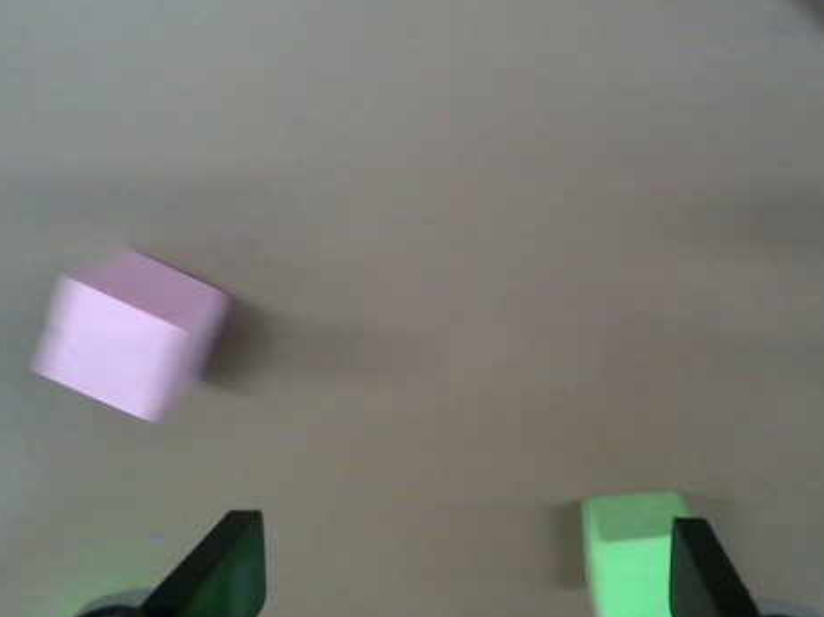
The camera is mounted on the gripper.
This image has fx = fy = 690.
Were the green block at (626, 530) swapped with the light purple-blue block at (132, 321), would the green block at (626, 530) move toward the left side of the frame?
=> yes
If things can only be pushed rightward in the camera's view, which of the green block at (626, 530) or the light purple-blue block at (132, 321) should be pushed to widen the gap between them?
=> the green block
